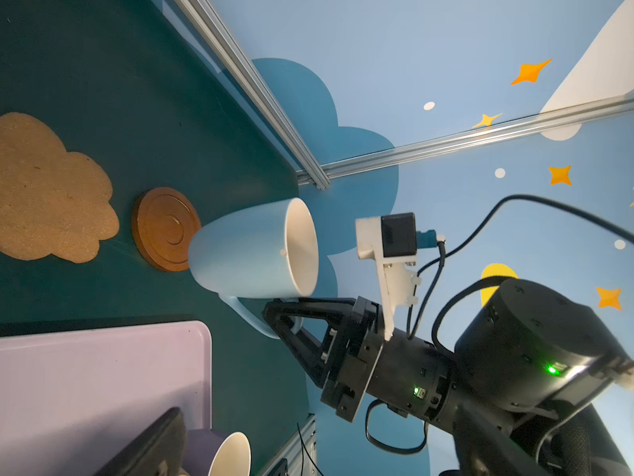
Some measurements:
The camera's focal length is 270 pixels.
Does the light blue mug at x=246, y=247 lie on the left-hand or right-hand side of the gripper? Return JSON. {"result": "left"}
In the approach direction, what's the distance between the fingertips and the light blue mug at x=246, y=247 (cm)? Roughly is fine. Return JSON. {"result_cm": 13}
